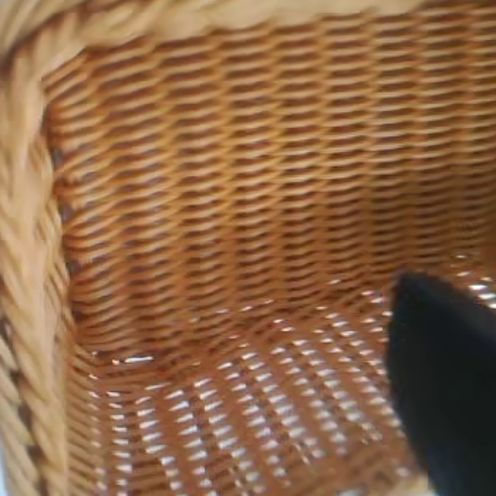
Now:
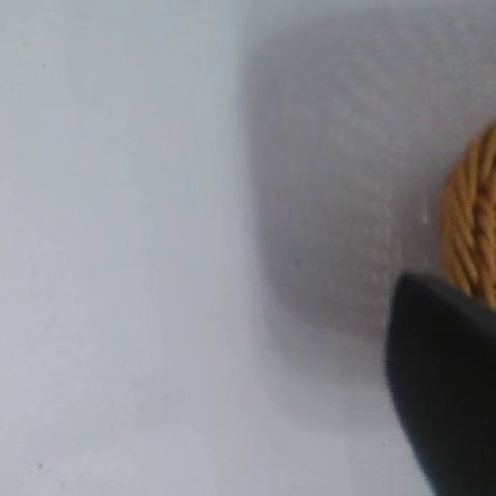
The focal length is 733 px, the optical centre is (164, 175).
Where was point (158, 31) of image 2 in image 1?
out of view
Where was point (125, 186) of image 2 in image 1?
out of view
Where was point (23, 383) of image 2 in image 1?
out of view
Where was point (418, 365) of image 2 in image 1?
on the gripper
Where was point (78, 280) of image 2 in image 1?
out of view
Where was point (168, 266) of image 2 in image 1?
out of view
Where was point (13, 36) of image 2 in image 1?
out of view
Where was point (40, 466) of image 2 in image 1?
out of view
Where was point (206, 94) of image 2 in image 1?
out of view
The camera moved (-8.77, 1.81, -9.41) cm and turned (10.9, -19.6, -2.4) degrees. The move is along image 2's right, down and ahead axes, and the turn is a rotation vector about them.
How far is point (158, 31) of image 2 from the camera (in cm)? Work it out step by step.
Match in image 1: out of view, so can't triangulate
Estimated depth ≈ 32.3 cm
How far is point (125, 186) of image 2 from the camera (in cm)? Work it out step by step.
Match in image 1: out of view, so can't triangulate
Estimated depth ≈ 33.2 cm
